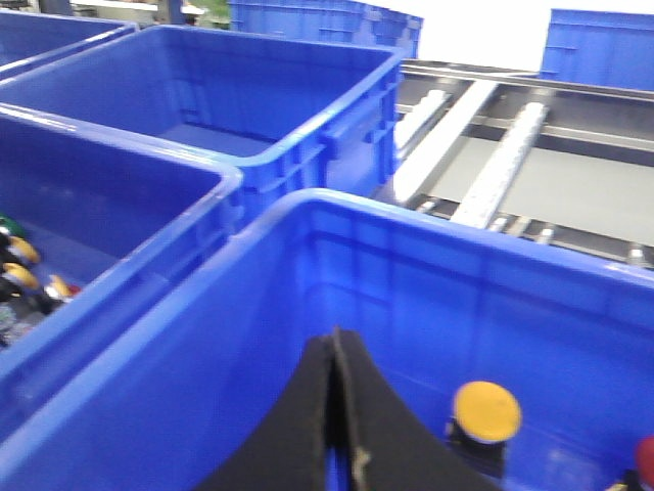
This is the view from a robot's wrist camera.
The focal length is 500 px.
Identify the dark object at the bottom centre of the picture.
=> It is the black gripper that belongs to the camera's robot or hand-held tool.
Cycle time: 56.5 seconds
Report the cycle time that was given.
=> 56.5 seconds
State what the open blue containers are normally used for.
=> Storing and sorting items
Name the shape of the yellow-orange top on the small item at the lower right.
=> Round
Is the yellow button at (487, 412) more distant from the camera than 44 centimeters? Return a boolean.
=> false
